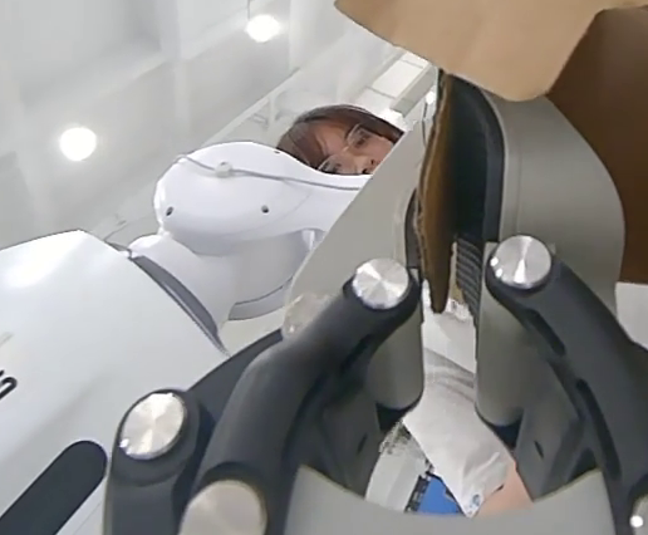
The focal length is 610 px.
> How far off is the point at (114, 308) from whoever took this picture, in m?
Roughly 0.38 m.
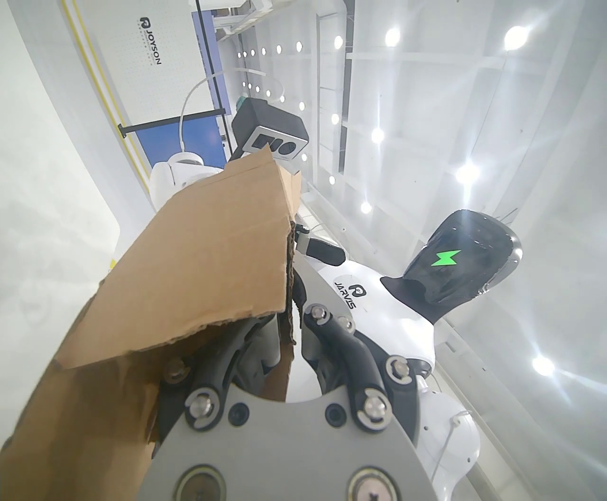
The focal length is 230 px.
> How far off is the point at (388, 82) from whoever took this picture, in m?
Roughly 4.03 m.
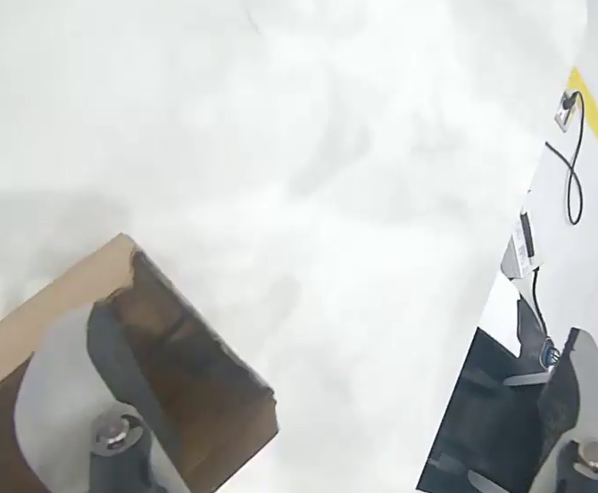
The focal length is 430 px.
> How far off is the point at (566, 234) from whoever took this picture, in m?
Roughly 1.51 m.
